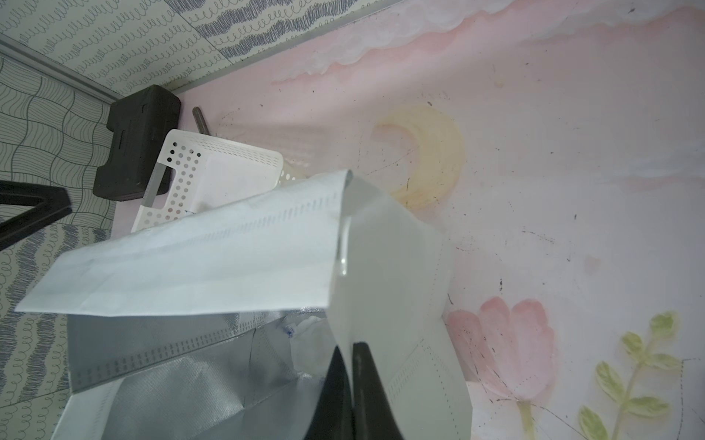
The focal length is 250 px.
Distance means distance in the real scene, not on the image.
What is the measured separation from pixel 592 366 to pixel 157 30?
2.782 feet

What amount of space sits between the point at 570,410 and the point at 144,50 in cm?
90.9

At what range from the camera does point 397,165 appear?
0.366m

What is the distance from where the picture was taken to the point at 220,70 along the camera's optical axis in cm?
58.3

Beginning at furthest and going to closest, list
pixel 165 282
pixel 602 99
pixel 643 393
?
pixel 602 99
pixel 643 393
pixel 165 282

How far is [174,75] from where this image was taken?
61.2 centimetres

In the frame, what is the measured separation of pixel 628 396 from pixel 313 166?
1.459 ft

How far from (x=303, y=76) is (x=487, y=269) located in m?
0.434

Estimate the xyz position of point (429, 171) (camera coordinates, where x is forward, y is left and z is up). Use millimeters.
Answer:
(347, -107, 63)

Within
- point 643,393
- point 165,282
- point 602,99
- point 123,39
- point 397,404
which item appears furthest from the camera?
point 123,39

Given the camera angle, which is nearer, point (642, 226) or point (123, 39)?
point (642, 226)

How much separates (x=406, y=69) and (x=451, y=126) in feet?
0.393

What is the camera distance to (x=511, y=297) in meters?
0.287

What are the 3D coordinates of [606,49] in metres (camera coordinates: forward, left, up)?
(0.292, -0.298, 0.187)

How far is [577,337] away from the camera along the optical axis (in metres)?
0.261

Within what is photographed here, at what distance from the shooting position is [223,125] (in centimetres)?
53.1

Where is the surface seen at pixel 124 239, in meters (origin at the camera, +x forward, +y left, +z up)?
(0.129, 0.120, -0.010)

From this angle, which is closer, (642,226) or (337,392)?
(337,392)

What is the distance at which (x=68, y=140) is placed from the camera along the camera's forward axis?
1.966 feet

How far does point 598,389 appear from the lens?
9.80 inches

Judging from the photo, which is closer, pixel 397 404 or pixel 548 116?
pixel 397 404

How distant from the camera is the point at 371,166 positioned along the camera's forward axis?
14.98 inches

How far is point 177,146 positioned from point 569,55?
2.068 feet
